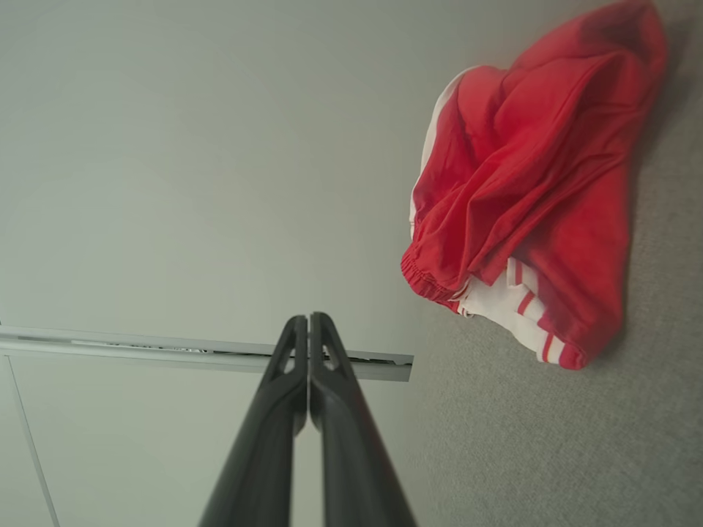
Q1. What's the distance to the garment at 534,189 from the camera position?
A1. Roughly 23.6 cm.

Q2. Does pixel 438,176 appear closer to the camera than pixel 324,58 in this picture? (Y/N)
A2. Y

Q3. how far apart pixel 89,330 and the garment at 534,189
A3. Around 86.6 cm.

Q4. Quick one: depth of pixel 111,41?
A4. That's 59.6 cm.

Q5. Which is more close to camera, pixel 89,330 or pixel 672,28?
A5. Pixel 672,28 is nearer the lens.

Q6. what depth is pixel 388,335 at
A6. Maybe 79.5 cm.

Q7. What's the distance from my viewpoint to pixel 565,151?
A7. The camera is 22.3 cm from pixel 565,151.

